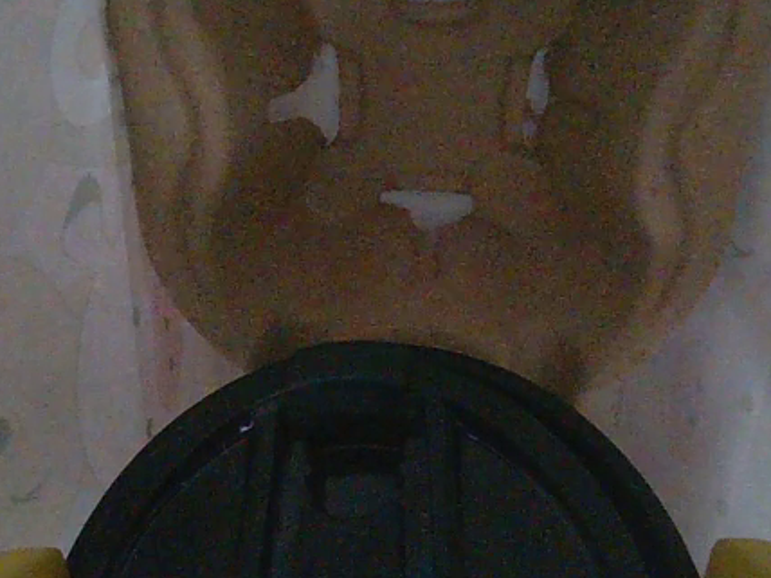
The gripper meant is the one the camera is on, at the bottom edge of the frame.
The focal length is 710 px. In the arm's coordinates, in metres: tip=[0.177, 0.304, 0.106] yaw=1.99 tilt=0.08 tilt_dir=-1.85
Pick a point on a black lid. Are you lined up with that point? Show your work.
Black lid: at (325, 541)
Going straight down, the gripper lands at: (388, 574)
Error right in the image ≈ -0.008 m
Error up in the image ≈ 0.007 m
Image right, in the arm's axes = (cos(yaw), sin(yaw)) = (cos(1.99), sin(1.99)) = (-0.407, 0.913)
Image up, in the arm's axes = (-sin(yaw), cos(yaw)) = (-0.913, -0.407)
Move = error right × image right + error up × image up = -0.008 × (-0.407, 0.913) + 0.007 × (-0.913, -0.407) = (-0.003, -0.010) m
New position = tip + move = (0.177, 0.304) + (-0.003, -0.010) = (0.174, 0.294) m
Length of the move = √((-0.003)² + (-0.010)²) = 0.010 m
Lined up (within 0.02 m)? 0.010 < 0.02, so yes
